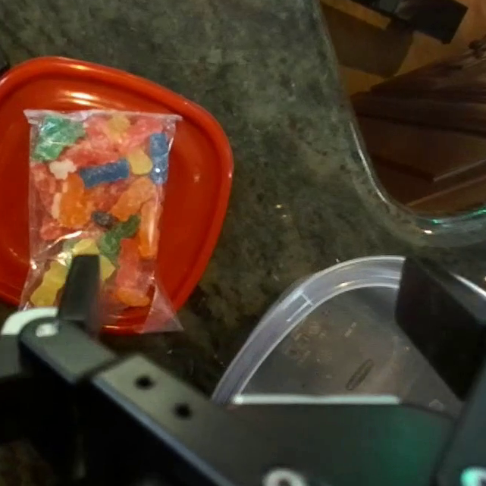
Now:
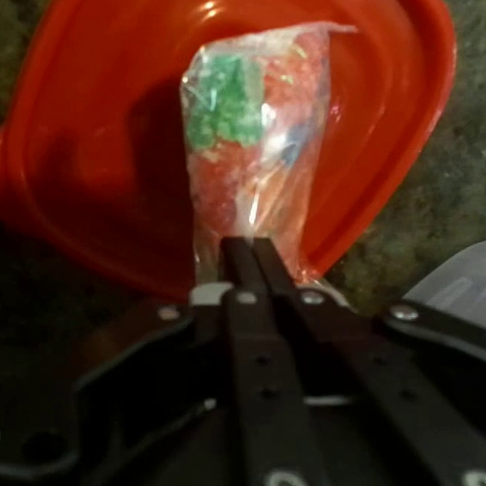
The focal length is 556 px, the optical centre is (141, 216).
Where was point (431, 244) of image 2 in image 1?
[269, 280]
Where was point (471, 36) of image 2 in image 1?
[245, 133]
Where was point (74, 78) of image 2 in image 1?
out of view
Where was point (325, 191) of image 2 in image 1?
[166, 248]
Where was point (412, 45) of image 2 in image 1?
[195, 147]
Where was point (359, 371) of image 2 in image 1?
on the gripper
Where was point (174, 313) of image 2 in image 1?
on the gripper
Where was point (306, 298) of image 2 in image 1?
on the gripper
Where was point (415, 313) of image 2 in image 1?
on the gripper
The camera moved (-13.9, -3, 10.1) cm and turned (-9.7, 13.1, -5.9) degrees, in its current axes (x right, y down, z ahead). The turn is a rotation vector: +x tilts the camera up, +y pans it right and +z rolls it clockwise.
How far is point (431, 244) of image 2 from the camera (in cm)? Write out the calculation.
Same point in image 1: (269, 280)
Lens distortion: small
Corrected for the turn = (269, 280) rotated by (9.7, -13.1, 5.9) degrees = (137, 191)
Parallax in x = 137 − 431 = -294 px
Pixels from centre = 137 − 141 = -4 px
Depth = (focal length × move right − pixels from centre × move ahead) / parallax = (556 × (-13.9) − (-4) × 10.1) / (-294) = (-7728.4 − (-40.4)) / (-294) = -7688 / (-294) = 26.1 cm
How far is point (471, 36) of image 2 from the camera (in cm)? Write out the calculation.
Same point in image 1: (245, 133)
Lens distortion: small
Corrected for the turn = (245, 133) rotated by (9.7, -13.1, 5.9) degrees = (131, 41)
Parallax in x = 131 − 471 = -340 px
Pixels from centre = 131 − 141 = -10 px
Depth = (focal length × move right − pixels from centre × move ahead) / parallax = (556 × (-13.9) − (-10) × 10.1) / (-340) = (-7728.4 − (-101)) / (-340) = -7627.4 / (-340) = 22.4 cm
